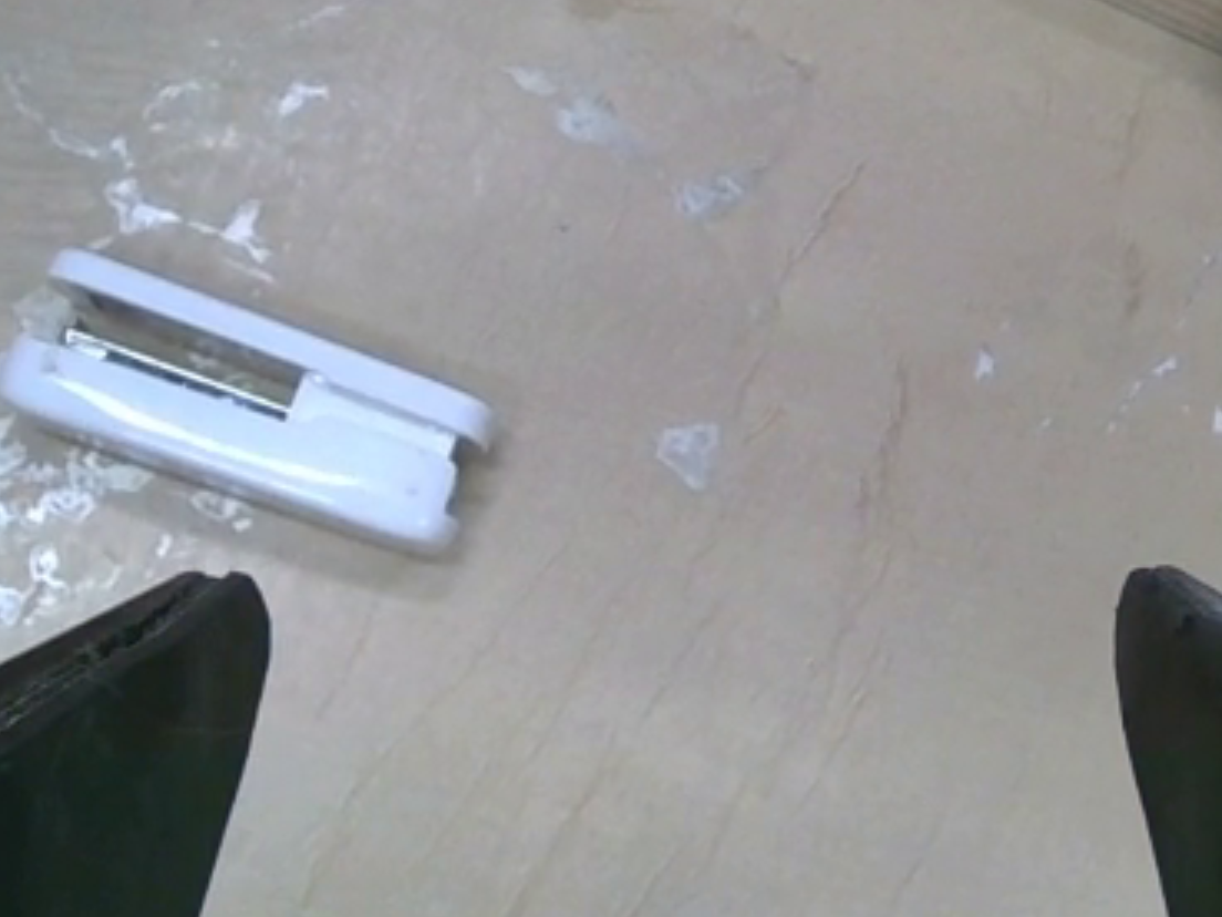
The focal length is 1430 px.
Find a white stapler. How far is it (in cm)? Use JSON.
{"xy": [174, 377], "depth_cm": 31.3}
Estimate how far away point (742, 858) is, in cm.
34.2
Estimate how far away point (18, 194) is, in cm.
34.0
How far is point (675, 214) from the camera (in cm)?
37.7
